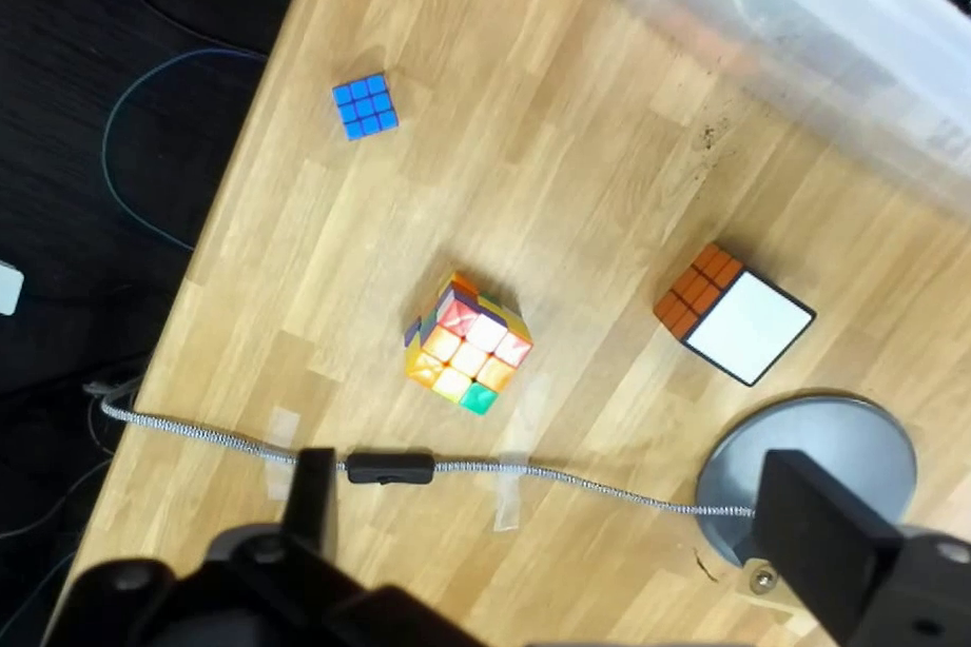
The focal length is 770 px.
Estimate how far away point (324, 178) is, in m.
0.467
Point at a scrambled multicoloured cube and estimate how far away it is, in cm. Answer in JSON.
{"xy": [469, 340], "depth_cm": 44.1}
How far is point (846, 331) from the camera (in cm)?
50.1
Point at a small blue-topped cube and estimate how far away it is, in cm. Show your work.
Position in the image: (366, 106)
Edge pixels: (356, 80), (374, 133)
Apparent size = sqrt((374 - 356)**2 + (133 - 80)**2) = 56 px
True size ~ 2.9 cm
Depth = focal length * true size / apparent size = 770 * 2.9 / 56 = 39.9 cm
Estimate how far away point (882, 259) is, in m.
0.481
